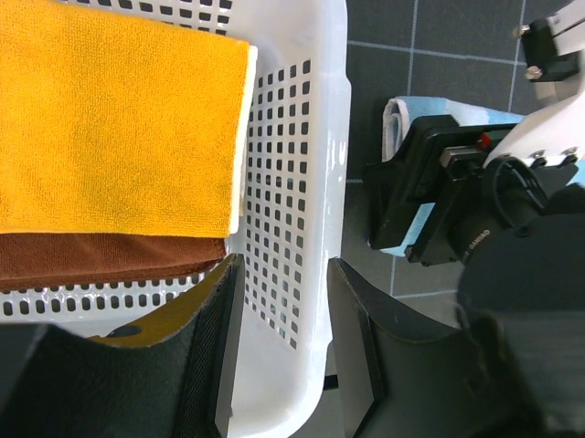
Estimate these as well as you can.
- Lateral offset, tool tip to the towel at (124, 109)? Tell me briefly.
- Close to 9 cm left.
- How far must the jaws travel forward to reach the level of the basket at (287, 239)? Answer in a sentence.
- I'd say 4 cm.
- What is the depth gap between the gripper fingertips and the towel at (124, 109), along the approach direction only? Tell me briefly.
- Looks like 10 cm.
